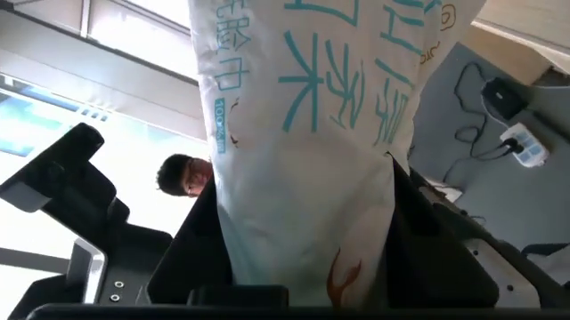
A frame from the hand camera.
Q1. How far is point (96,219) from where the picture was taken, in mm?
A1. 242

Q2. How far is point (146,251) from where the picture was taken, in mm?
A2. 272

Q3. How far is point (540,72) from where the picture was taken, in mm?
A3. 1127

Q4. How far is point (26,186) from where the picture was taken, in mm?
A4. 193

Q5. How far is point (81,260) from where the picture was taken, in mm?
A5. 258

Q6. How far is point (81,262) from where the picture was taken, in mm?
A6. 259

